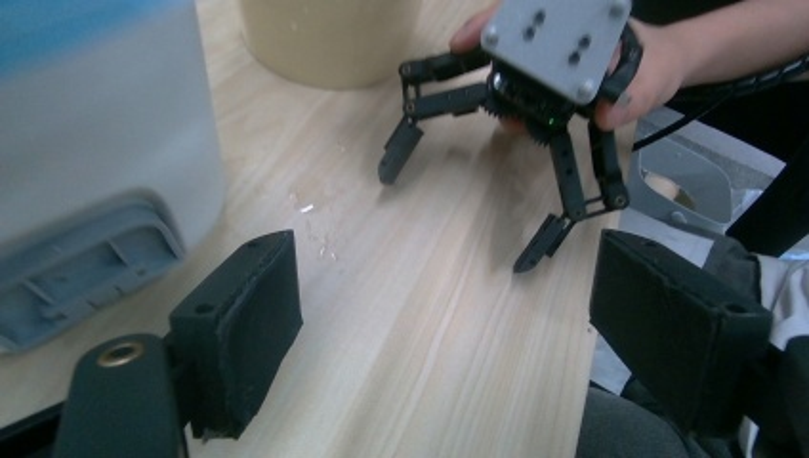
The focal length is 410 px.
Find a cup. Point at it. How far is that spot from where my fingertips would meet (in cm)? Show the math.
Where the fingertips would meet: pixel (442, 252), depth ≈ 11.2 cm
Cup: pixel (332, 42), depth ≈ 27.2 cm
Forward = object depth - fingertip depth = 27.2 - 11.2 = 16.0 cm
Right of the fingertips ≈ -5.7 cm
Down from the fingertips ≈ -12.9 cm
Total distance = sqrt(forward^2 + right^2 + down^2) = sqrt(16.0^2 + (-5.7)^2 + (-12.9)^2) = 21.3 cm
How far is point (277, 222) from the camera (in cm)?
23.7
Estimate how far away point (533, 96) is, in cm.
22.1
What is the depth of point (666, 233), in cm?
36.7
